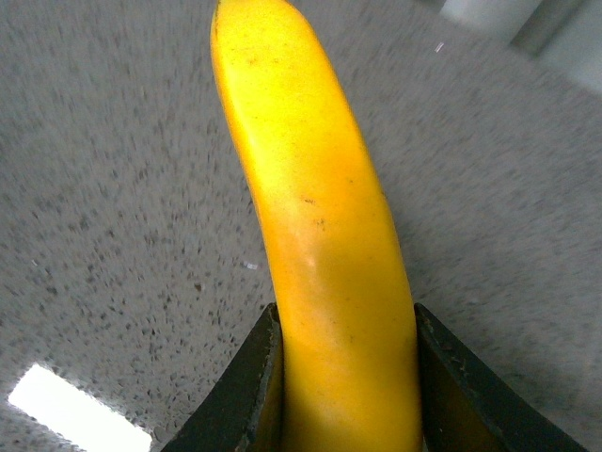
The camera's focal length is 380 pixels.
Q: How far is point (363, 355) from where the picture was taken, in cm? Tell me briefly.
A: Measured from the camera, point (363, 355) is 7.6 centimetres away.
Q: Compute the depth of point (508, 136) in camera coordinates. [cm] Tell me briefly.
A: The camera sees point (508, 136) at a depth of 19.7 centimetres.
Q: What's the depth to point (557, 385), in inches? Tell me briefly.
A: Looking through the camera, point (557, 385) is about 6.1 inches away.
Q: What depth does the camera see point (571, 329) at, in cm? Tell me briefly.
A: Point (571, 329) has a depth from the camera of 16.3 centimetres.
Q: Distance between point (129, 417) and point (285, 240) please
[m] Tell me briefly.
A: The distance from point (129, 417) to point (285, 240) is 0.107 metres.
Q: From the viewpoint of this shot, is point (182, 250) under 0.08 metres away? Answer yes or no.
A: No.
